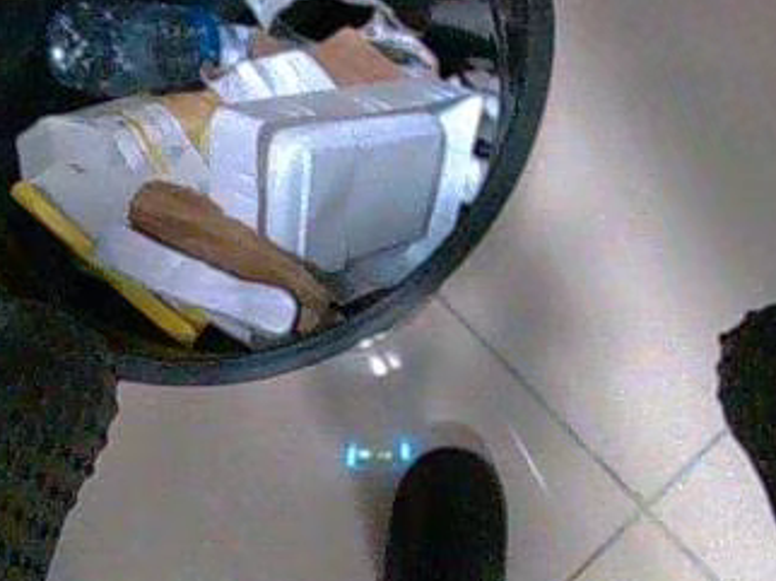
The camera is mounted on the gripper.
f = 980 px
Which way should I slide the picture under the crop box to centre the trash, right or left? right
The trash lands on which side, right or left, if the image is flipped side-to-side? right
